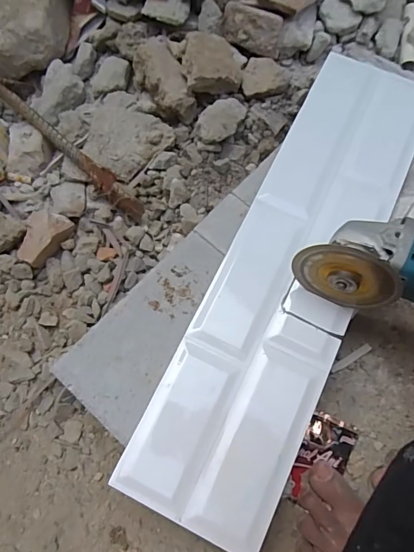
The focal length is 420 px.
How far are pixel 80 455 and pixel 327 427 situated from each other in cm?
28.3

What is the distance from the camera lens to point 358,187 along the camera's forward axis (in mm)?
533

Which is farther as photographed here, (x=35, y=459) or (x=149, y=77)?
(x=149, y=77)

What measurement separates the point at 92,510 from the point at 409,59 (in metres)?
0.722

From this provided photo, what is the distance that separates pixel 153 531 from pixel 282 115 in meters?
0.570

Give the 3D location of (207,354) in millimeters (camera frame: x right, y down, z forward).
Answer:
(-3, 83, 425)

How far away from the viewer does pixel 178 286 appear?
0.466 m

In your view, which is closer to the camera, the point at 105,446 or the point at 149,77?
the point at 105,446

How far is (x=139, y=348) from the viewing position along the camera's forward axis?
0.432 metres

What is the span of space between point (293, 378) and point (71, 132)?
1.486ft

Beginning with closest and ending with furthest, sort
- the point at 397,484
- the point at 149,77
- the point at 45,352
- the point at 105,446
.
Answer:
the point at 397,484
the point at 105,446
the point at 45,352
the point at 149,77

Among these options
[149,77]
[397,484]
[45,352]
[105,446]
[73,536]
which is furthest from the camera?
[149,77]

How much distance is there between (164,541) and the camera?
415 mm

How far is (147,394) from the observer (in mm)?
413

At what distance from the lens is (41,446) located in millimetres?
449

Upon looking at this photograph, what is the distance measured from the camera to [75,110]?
61.2 centimetres

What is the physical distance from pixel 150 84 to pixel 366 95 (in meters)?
0.286

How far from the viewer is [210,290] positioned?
463 millimetres

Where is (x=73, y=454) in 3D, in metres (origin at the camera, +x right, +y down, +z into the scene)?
(-0.154, 0.204, 0.445)

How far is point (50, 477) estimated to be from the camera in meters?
0.432

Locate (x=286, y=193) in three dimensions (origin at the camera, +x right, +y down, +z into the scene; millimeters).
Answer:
(89, -93, 515)

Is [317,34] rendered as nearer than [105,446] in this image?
No

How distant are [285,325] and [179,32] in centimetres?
45.6
